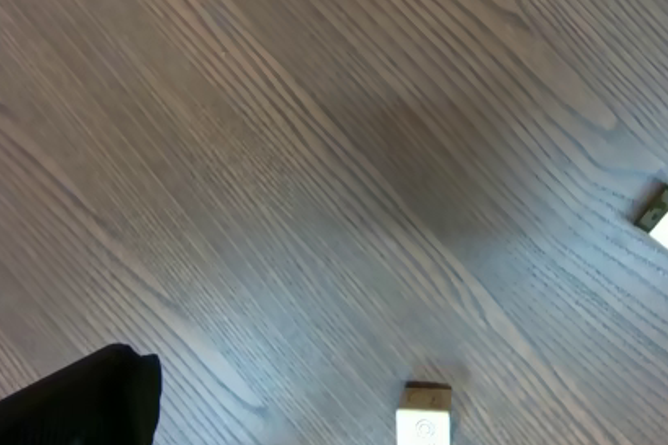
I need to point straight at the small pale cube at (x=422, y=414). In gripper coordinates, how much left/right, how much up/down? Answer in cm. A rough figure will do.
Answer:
right by 1, down by 18
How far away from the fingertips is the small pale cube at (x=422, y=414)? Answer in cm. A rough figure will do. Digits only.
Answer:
23
